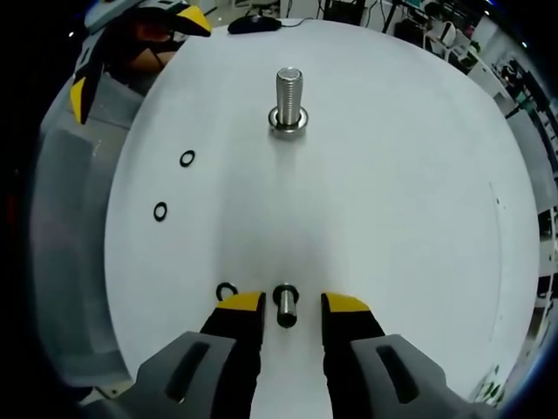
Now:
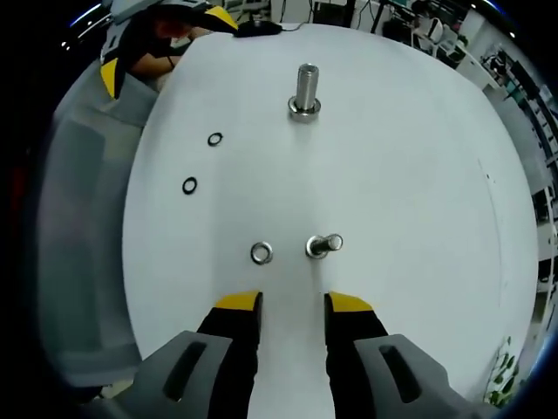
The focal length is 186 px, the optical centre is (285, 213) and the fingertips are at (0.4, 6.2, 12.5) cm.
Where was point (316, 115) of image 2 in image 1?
[304, 131]
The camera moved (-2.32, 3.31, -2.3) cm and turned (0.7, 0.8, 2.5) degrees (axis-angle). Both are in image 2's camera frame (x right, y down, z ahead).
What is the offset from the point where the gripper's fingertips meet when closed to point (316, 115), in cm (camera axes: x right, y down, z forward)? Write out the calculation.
In image 1: (304, 131)
Lens distortion: too large to triangulate
Estimated depth ≈ 18.0 cm
Right of the camera ≈ 3.4 cm
Down from the camera ≈ -10.7 cm
From the fingertips = (right, down, depth) - fingertips = (3.4, -10.7, 18.0) - (0.4, 6.2, 12.5) = (3.0, -16.9, 5.5) cm
If I closed now, would that point be between the fingertips? no
